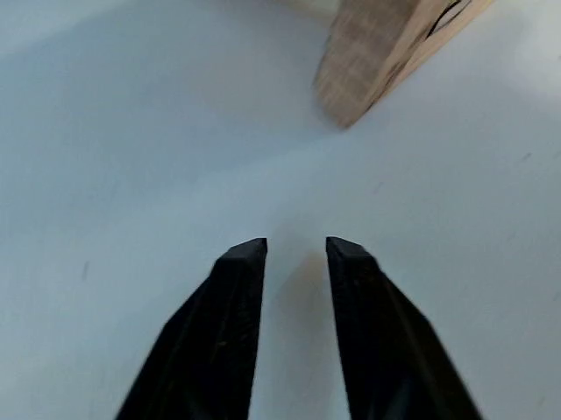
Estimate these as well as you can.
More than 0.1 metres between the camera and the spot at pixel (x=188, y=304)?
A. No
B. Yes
A
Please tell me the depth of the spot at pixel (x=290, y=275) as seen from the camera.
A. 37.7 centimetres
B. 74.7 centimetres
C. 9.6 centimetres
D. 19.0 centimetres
C
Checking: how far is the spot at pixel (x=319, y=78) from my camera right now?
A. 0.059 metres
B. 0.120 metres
B
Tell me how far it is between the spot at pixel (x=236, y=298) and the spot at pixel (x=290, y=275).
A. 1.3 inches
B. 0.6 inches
A
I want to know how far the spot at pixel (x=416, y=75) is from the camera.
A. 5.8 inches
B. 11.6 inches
A
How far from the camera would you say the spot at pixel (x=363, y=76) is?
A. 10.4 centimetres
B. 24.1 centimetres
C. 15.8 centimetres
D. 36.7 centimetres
A
